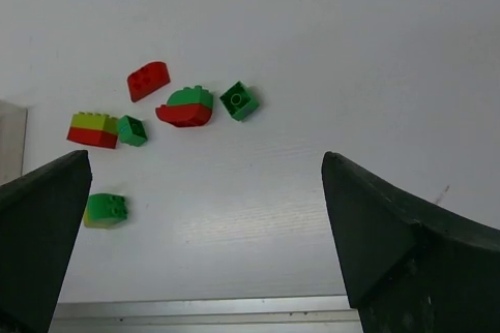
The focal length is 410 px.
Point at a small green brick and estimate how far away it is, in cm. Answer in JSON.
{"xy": [106, 211], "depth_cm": 49.1}
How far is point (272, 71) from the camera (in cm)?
47.2
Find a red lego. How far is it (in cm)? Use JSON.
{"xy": [145, 81], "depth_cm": 53.6}
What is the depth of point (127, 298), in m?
0.482
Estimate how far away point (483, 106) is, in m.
0.362
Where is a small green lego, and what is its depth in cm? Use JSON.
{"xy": [239, 102], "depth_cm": 45.8}
